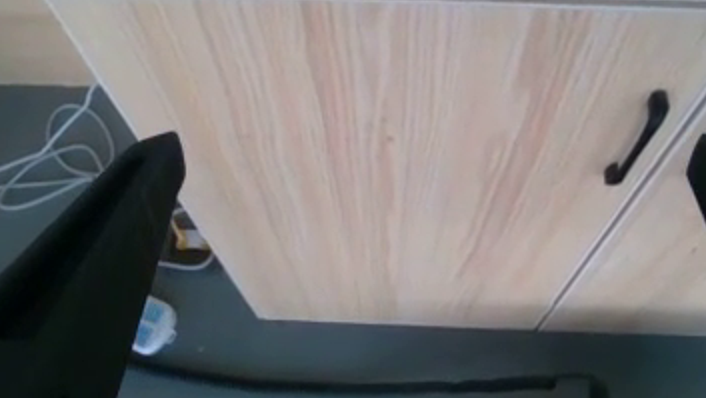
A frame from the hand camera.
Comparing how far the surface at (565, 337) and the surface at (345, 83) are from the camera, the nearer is the surface at (345, 83).
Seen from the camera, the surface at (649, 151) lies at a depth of 52.7 centimeters.
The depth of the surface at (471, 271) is 80.4 centimeters.
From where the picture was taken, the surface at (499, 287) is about 85.3 centimeters away.
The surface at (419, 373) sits 104.0 centimeters from the camera.
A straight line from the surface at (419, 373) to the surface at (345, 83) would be 67.6 centimeters long.
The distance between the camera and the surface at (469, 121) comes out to 50.6 centimeters.
